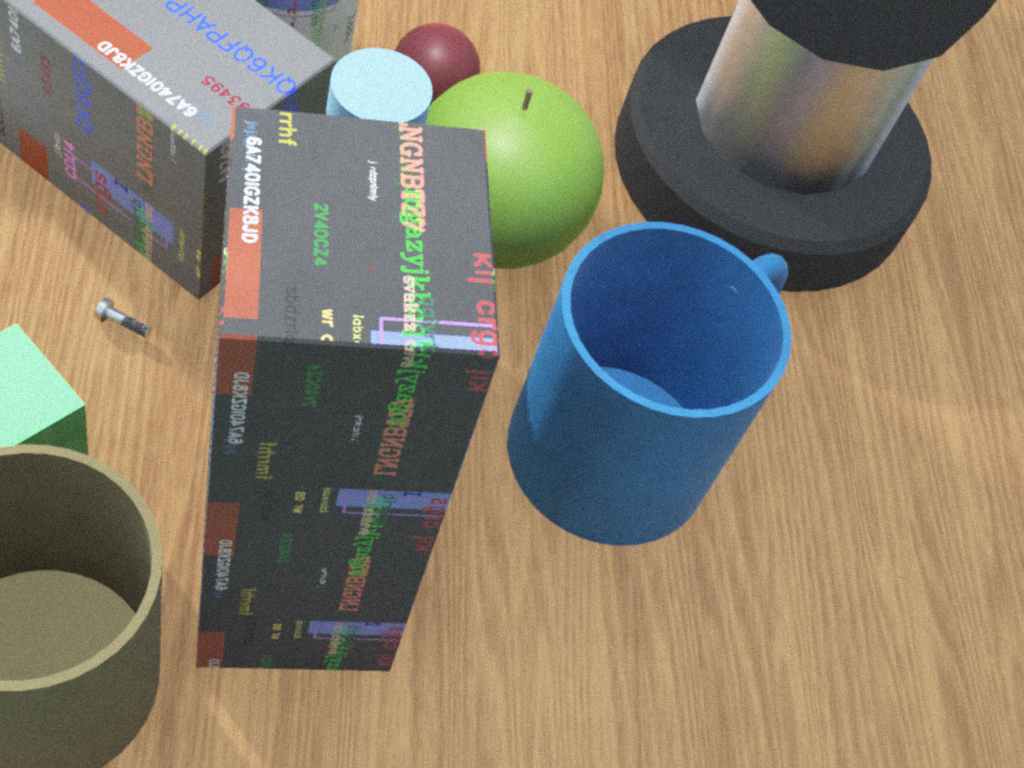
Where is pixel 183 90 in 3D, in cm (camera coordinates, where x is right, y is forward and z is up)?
(-11.8, 54.0, 10.6)

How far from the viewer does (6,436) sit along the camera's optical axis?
0.50 m

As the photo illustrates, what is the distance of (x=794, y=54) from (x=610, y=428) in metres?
0.18

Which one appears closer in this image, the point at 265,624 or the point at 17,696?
the point at 17,696

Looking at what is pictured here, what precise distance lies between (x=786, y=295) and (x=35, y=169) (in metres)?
0.33

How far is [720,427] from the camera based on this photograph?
20.07 inches

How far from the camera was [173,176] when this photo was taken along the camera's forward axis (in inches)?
21.65

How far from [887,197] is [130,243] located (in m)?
0.33

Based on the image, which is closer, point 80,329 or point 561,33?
point 80,329

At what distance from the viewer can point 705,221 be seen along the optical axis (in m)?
0.64

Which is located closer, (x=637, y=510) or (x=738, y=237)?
(x=637, y=510)

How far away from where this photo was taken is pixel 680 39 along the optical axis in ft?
2.26

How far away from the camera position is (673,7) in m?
0.75

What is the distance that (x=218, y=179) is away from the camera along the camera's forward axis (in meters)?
0.55

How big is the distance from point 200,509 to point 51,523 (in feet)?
0.22

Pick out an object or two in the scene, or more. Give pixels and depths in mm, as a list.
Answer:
- box (340, 381): 370 mm

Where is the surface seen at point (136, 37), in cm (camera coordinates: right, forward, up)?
(-13.8, 54.9, 12.7)

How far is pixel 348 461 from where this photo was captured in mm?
403
